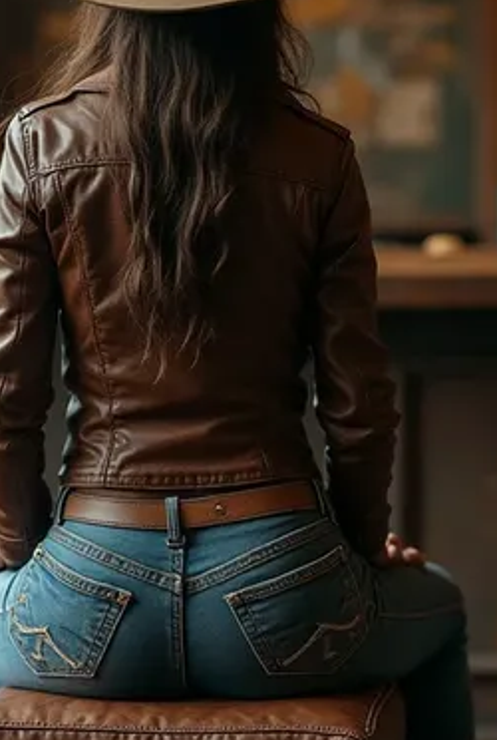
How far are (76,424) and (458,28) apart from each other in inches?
124

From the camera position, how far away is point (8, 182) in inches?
83.4

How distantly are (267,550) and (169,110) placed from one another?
455 mm

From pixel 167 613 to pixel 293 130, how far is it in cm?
52

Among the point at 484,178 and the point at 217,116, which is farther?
the point at 484,178

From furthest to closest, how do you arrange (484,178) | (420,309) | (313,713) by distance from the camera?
(484,178) → (420,309) → (313,713)

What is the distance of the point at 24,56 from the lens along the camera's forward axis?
5151 mm

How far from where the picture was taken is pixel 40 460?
87.1 inches

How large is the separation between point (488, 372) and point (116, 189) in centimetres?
146

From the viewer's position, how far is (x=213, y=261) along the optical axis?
2.09 m

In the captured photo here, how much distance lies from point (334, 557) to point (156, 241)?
37 cm

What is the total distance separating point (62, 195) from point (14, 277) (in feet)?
0.33

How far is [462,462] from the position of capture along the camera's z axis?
11.3ft

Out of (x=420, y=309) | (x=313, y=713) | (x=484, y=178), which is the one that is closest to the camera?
(x=313, y=713)

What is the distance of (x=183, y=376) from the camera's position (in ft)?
6.84

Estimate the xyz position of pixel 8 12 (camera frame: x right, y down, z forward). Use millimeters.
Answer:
(-600, -892, 5136)

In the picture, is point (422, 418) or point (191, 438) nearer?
point (191, 438)

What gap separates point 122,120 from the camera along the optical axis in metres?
2.09

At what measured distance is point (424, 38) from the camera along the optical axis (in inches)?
201

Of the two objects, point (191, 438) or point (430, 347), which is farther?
point (430, 347)

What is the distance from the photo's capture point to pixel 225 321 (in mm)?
2099

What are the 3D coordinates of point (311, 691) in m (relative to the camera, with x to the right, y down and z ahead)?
(0.06, 0.33, 2.09)

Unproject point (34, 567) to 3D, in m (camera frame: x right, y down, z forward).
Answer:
(-0.22, 0.21, 2.13)
